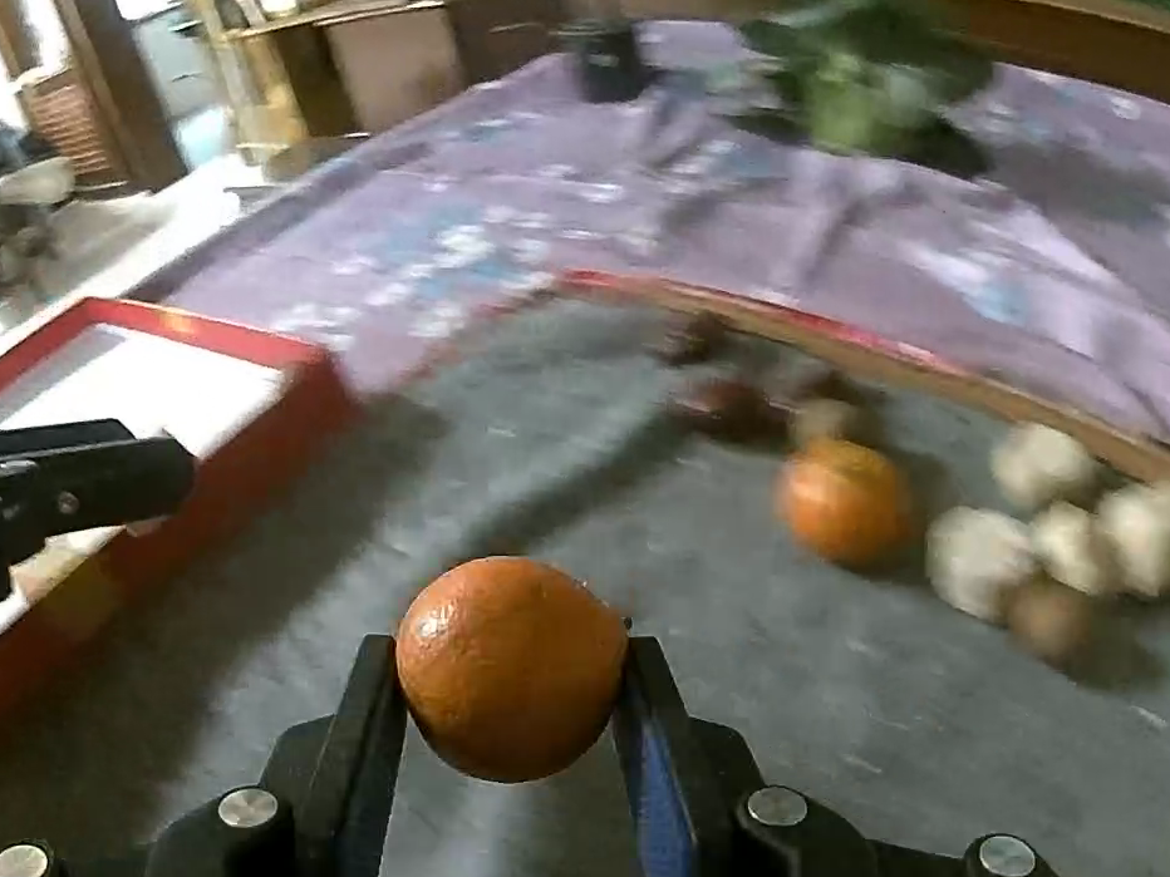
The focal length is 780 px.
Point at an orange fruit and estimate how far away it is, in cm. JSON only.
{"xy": [512, 658], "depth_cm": 10.1}
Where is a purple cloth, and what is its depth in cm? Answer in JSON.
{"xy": [1091, 272], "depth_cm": 25.1}
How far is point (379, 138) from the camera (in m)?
0.574
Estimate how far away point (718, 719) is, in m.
0.181
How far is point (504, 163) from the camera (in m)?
0.498
